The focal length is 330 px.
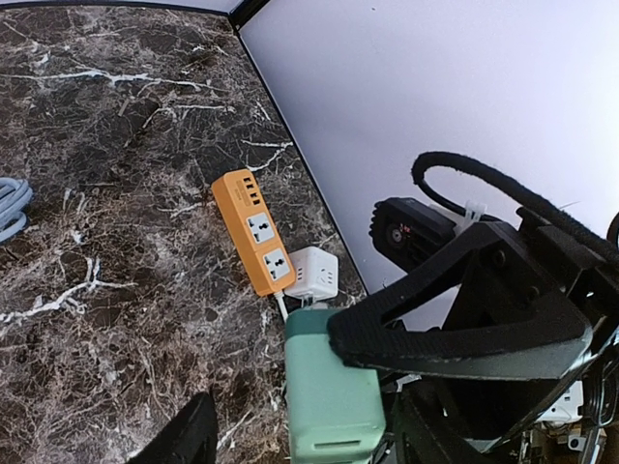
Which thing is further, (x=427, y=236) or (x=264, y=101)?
(x=264, y=101)

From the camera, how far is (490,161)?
460 mm

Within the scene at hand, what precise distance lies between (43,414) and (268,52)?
0.683 metres

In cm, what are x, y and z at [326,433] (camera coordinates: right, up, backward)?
(0.7, -5.2, -7.6)

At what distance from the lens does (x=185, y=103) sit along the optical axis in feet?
1.363

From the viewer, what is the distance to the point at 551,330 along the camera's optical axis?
75 mm

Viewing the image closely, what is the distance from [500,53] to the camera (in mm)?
391

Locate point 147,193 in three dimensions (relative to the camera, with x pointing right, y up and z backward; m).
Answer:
(-0.172, 0.044, -0.343)

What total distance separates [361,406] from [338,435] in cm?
1.0

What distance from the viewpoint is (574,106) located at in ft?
1.156

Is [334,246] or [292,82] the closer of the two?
[334,246]

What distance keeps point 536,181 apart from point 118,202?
574mm

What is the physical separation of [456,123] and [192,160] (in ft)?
1.310

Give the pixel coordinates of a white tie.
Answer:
(471,210)

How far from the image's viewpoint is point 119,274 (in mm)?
295

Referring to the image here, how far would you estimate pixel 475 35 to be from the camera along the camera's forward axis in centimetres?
40.1

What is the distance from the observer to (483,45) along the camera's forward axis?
40.1 cm

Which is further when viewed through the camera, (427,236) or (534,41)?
(534,41)
